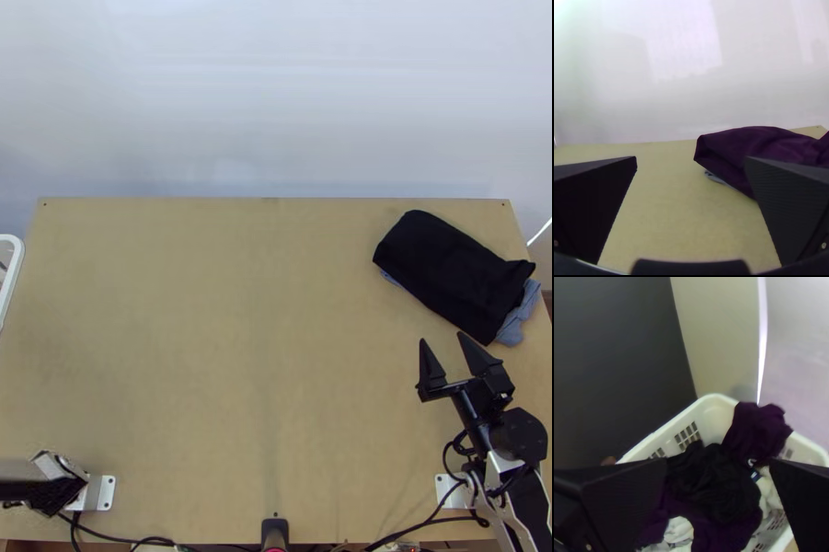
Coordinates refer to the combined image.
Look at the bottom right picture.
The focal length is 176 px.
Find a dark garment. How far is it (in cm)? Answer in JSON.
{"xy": [755, 435], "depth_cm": 43.3}
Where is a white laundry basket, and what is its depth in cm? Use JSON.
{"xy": [717, 399], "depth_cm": 53.1}
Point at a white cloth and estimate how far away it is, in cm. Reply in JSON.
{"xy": [679, 532], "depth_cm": 39.5}
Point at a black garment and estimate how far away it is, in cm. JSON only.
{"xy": [709, 481], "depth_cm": 45.6}
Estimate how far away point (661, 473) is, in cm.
9.9
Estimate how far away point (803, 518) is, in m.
0.067
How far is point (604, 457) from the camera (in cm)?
89.2
